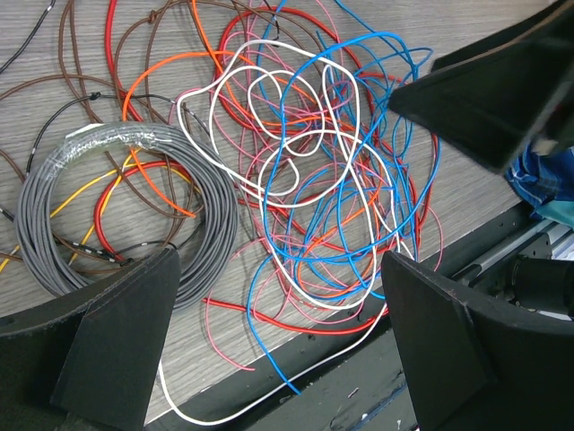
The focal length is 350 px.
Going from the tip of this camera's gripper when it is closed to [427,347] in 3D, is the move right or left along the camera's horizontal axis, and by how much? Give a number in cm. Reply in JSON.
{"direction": "right", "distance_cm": 4.4}

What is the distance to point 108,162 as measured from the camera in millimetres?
208

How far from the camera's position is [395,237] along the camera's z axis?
302 millimetres

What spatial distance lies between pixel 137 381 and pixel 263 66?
0.230 metres

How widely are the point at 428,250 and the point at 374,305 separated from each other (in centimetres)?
8.9

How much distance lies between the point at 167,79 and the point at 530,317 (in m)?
0.230

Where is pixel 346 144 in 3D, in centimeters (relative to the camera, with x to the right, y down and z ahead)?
(5.0, -6.3, 30.1)

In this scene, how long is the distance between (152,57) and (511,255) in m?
0.453

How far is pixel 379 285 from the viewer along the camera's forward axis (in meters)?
0.324

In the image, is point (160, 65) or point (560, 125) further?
point (160, 65)

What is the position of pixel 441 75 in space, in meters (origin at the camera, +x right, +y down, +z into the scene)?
(0.084, -0.077, 0.191)

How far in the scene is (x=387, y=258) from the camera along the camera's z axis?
142 mm

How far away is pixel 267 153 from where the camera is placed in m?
0.267

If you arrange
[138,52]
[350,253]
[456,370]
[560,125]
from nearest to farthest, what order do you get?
[456,370] < [560,125] < [138,52] < [350,253]

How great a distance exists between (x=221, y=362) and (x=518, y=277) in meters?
0.368

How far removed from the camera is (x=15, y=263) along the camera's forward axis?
0.605 ft

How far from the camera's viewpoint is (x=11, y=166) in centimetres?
18.5

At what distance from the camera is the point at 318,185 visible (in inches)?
11.42

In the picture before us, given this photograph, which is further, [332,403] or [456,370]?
[332,403]

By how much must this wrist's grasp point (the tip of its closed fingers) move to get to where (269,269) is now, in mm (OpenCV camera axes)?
(-10, 21, 115)

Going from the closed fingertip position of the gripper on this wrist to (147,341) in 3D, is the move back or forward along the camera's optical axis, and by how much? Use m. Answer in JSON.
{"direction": "back", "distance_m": 0.034}

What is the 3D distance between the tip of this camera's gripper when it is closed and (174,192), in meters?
0.107

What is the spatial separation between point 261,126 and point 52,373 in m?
0.207

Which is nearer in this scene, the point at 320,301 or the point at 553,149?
the point at 553,149

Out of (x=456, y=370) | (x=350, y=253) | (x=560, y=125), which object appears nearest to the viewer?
(x=456, y=370)

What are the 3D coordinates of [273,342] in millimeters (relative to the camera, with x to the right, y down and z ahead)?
(-10, 94, 264)

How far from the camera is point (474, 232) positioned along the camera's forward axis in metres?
0.434
